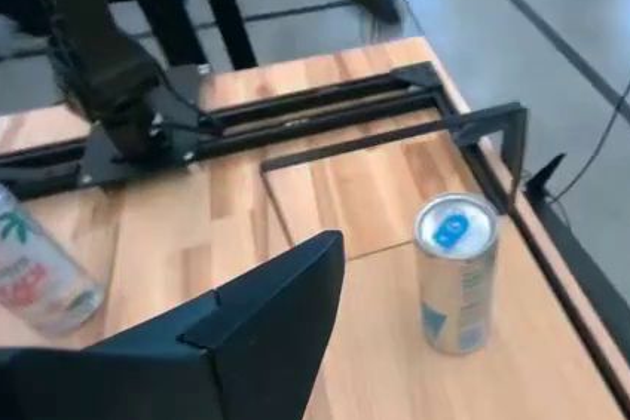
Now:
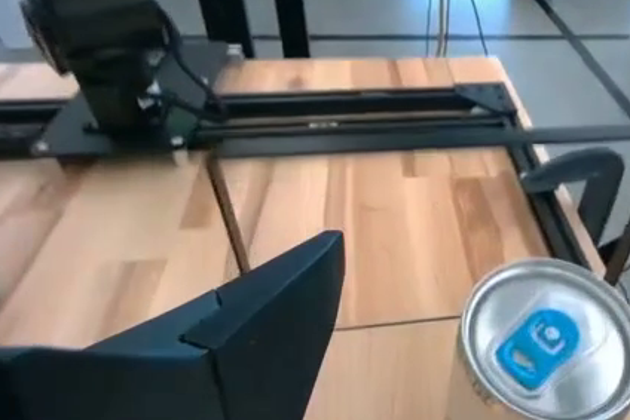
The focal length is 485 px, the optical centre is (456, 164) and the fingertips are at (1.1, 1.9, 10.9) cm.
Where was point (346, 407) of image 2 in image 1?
[362, 301]
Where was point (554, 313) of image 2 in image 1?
[456, 216]
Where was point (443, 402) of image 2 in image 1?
[417, 285]
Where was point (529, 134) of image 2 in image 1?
[455, 104]
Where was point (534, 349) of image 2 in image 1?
[448, 232]
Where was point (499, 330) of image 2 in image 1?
[433, 229]
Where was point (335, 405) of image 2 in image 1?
[355, 302]
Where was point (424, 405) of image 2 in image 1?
[407, 290]
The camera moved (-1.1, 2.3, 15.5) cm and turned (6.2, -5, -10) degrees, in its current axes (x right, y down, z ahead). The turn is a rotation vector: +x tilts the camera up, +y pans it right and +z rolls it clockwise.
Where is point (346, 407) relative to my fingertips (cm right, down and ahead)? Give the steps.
In image 1: (362, 301)
Lens distortion: small
With the camera's turn undone = (362, 301) rotated by (-6.2, 5, 10) degrees = (375, 341)
Disparity in y = 341 - 407 = -66 px
Pixels from centre = 341 - 164 = 177 px
Depth = (focal length · move down - pixels from centre · move ahead) / disparity = (485 · 2.3 - 177 · 15.5) / (-66) = (1115.5 - 2743.5) / (-66) = -1628 / (-66) = 24.7 cm
Right of the camera = (x - centre x) · depth / focal length = (346 - 456) · 24.7 / 485 = -5.6 cm
Down from the camera = (y - centre y) · depth / focal length = (407 - 164) · 24.7 / 485 = 12.4 cm
From the fingertips = (right, down, depth) - fingertips = (-5.6, 12.4, 24.7) - (1.1, 1.9, 10.9) = (-6.7, 10.5, 13.8) cm
Between the fingers? no
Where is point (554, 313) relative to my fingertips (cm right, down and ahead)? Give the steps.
In image 1: (456, 216)
Lens distortion: small
With the camera's turn undone = (456, 216) rotated by (-6.2, 5, 10) degrees = (485, 273)
Disparity in x = 485 - 554 = -69 px
Pixels from centre = 485 - 456 = 29 px
Depth = (focal length · move right - pixels from centre · move ahead) / disparity = (485 · (-1.1) - 29 · 15.5) / (-69) = (-533.5 - 449.5) / (-69) = -983 / (-69) = 14.2 cm
Right of the camera = (x - centre x) · depth / focal length = (554 - 456) · 14.2 / 485 = 2.9 cm
Down from the camera = (y - centre y) · depth / focal length = (313 - 164) · 14.2 / 485 = 4.4 cm
From the fingertips = (right, down, depth) - fingertips = (2.9, 4.4, 14.2) - (1.1, 1.9, 10.9) = (1.8, 2.5, 3.3) cm
Between the fingers? no
